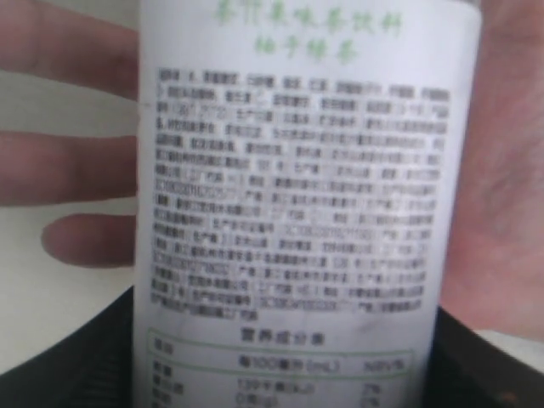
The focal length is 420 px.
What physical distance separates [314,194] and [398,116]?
19 millimetres

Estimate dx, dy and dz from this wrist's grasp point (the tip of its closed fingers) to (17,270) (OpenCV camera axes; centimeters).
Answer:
(-10.7, 0.1, 5.7)

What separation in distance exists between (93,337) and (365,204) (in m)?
0.058

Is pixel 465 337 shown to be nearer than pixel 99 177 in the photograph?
Yes

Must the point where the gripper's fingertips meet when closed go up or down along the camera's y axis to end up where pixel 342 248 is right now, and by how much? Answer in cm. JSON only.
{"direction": "up", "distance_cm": 2.3}

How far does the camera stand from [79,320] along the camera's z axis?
181 millimetres

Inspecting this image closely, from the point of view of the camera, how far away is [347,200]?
0.070 m

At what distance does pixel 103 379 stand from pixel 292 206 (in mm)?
46

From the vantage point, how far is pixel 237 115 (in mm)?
68

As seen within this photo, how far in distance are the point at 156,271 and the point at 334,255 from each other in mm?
32

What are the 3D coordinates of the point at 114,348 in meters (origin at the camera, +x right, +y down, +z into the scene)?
(-0.029, 0.031, 0.080)

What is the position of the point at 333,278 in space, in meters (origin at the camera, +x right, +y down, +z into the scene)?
(0.011, 0.015, 0.071)

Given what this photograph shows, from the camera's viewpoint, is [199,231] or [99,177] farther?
[99,177]

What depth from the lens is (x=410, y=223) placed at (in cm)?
7.4

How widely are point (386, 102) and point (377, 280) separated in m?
0.030

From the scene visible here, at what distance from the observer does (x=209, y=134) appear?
0.069m

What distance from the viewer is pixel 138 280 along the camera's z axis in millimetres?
80

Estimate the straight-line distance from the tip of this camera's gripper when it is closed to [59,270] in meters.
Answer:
0.107

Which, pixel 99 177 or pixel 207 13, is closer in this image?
pixel 207 13

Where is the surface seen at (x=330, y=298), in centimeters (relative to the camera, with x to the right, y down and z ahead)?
(1.0, 1.9, 7.1)

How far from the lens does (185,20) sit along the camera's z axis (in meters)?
0.068

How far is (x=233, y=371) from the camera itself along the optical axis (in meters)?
0.072

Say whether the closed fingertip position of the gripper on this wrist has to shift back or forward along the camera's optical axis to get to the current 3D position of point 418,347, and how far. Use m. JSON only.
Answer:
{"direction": "back", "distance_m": 0.041}

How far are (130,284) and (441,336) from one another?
0.134 metres

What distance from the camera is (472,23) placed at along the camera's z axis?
0.075m
